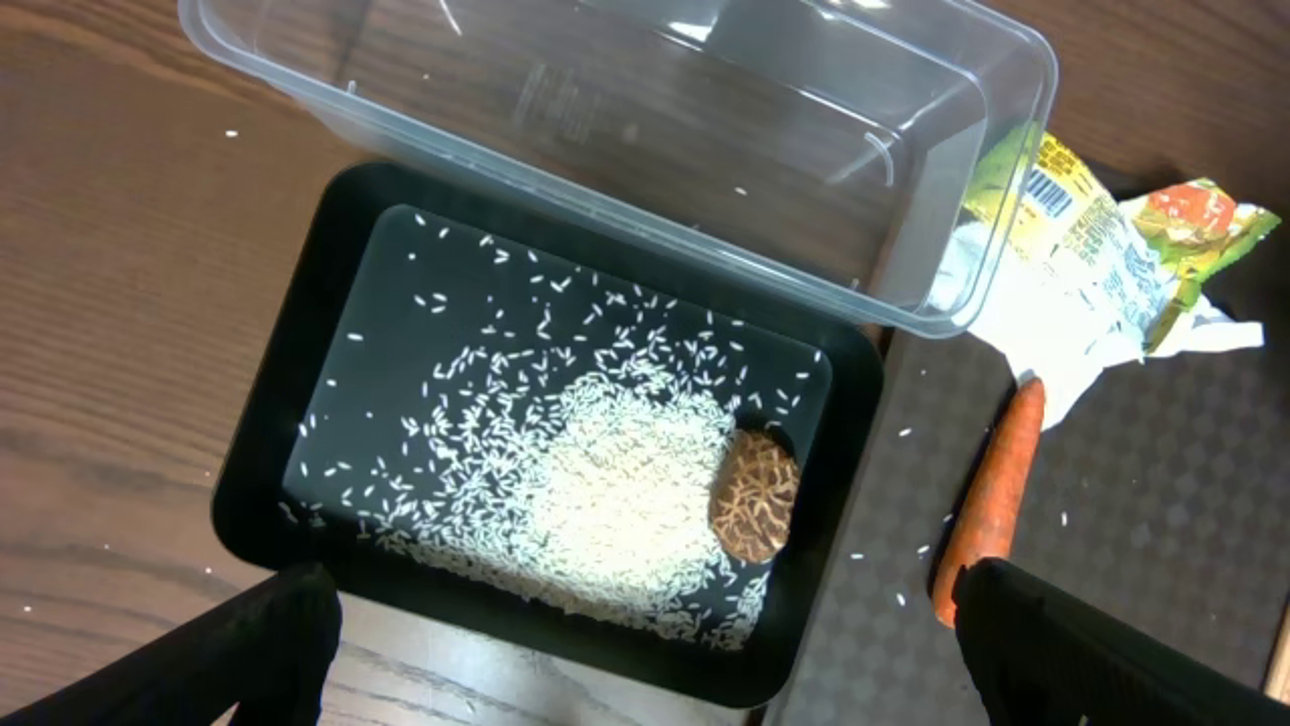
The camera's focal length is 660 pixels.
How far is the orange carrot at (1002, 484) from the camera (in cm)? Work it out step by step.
Real span ≈ 13.7 cm
Edges: (948, 626), (1041, 383)
Span in pixels = √((1041 - 948)² + (626 - 383)²) = 260 px
Distance from the camera = focal length × real span / span in pixels = 660 × 13.7 / 260 = 34.8 cm
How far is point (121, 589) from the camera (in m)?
0.312
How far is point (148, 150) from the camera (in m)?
0.319
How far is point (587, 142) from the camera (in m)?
0.337
